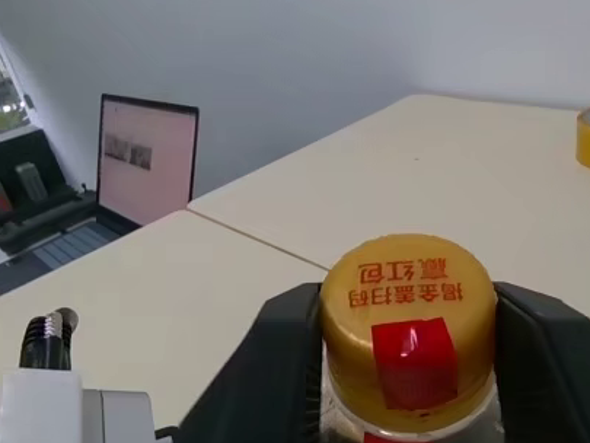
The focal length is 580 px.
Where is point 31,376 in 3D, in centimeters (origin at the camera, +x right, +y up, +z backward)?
(-5.4, -3.2, -12.2)

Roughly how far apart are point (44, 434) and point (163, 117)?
2.769 ft

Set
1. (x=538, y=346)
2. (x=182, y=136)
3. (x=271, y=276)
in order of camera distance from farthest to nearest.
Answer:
1. (x=182, y=136)
2. (x=271, y=276)
3. (x=538, y=346)

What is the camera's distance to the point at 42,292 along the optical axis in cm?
55.2

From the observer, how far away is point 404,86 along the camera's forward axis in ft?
2.79

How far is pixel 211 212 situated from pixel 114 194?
0.41 meters

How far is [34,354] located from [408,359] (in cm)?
10.8

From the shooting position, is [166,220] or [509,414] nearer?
[509,414]

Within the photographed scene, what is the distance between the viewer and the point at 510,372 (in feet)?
0.26

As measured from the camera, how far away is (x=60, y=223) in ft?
3.06

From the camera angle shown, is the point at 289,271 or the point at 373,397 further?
the point at 289,271

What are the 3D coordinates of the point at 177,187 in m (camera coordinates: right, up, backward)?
(-0.175, 0.050, -0.887)

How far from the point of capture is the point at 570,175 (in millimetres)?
512

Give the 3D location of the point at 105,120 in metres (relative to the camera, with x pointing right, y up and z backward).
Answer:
(-0.319, 0.171, -1.018)

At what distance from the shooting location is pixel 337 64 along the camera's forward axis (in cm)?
93.0

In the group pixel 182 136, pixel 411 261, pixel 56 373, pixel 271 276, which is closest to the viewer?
pixel 411 261

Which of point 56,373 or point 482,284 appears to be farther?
point 56,373

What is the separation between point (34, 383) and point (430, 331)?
8.4cm

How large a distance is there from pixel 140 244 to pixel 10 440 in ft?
1.65

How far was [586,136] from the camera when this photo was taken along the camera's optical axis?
20.05 inches

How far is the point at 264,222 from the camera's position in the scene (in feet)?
1.91

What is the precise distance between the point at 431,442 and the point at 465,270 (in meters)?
0.03

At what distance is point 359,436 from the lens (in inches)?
3.80
